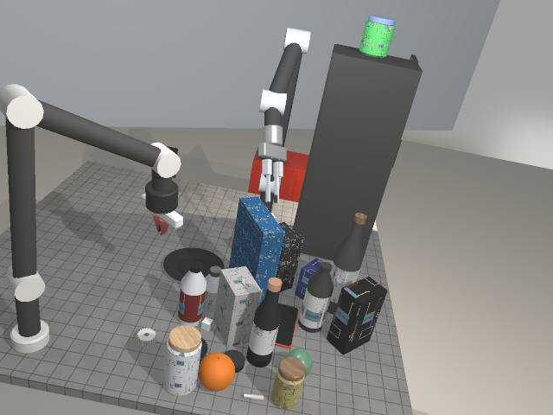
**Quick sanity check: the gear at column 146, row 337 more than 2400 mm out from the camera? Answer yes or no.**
No.

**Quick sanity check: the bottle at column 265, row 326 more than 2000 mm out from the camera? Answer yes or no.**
No.

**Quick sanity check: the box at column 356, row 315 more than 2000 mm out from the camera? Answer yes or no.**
No.

